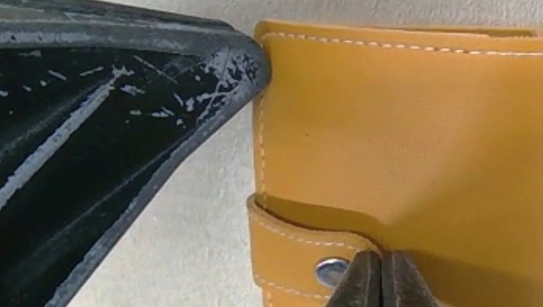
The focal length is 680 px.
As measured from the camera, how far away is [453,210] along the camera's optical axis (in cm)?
13.6

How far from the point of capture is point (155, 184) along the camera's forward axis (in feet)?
0.471

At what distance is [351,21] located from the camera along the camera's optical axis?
0.507 feet

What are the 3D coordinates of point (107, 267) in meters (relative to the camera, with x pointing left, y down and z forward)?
(0.051, 0.036, 0.226)

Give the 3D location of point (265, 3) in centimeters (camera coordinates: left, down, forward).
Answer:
(0.1, -3.5, 16.4)

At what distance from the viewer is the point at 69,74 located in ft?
0.419

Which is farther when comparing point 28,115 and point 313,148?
point 313,148

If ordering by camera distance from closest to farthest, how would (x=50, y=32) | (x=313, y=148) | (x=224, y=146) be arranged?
(x=50, y=32)
(x=313, y=148)
(x=224, y=146)

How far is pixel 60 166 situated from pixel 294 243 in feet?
0.175

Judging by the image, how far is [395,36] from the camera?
0.434ft

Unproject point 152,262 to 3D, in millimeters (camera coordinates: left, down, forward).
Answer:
(35, 33, 214)

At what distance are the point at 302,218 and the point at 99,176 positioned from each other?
0.149 feet

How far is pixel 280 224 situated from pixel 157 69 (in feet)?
0.150

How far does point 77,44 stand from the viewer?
0.123 m

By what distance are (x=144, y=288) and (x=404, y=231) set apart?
0.348ft

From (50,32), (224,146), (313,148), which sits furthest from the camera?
(224,146)

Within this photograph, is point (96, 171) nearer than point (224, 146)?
Yes

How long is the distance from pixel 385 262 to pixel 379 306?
20 millimetres

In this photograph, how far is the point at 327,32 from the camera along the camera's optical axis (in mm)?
141

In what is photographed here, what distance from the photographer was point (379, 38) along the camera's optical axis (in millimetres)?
134

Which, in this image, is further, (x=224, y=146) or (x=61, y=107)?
(x=224, y=146)

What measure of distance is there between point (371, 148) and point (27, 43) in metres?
0.066

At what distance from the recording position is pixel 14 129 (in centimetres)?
12.6
